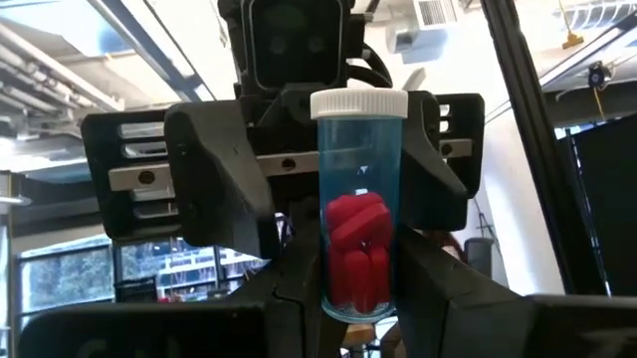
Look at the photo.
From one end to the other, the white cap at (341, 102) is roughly 2.6cm.
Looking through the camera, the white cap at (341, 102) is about 8.3cm away.
